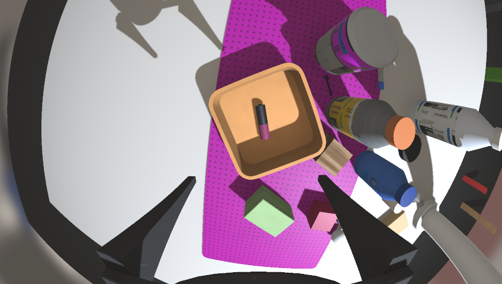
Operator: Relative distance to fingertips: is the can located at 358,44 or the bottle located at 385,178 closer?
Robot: the can
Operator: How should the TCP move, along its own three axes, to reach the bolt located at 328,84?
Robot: right by 10.9 cm, up by 7.5 cm, forward by 15.5 cm
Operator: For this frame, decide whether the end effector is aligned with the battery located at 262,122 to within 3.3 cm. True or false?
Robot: true
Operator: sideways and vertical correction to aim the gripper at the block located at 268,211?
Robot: right by 1.9 cm, down by 11.1 cm
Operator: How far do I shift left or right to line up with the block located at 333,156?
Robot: right by 11.0 cm
